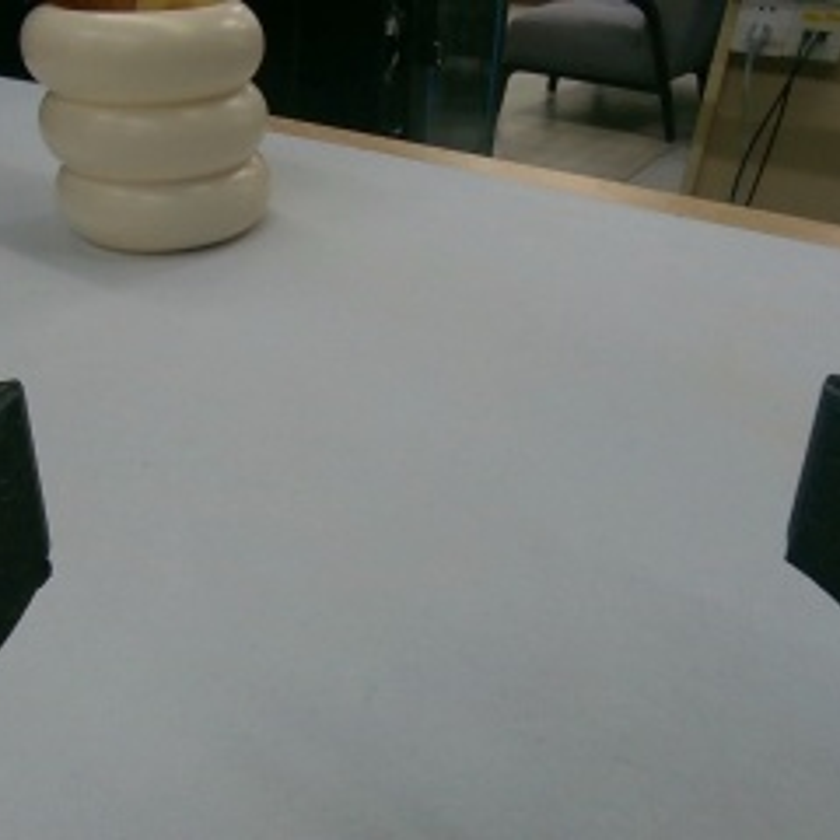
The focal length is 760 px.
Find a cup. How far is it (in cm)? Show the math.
Pixel: (148, 134)
Endpoints: (40, 127), (264, 127)
Size in the image = 264 - 40 = 224 px
Physical size ≈ 9.7 cm
Depth = focal length * physical size / size in the image = 760 * 9.7 / 224 = 32.9 cm
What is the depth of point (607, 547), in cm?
20.0
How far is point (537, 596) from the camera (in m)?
0.19
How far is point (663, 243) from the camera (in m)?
0.37
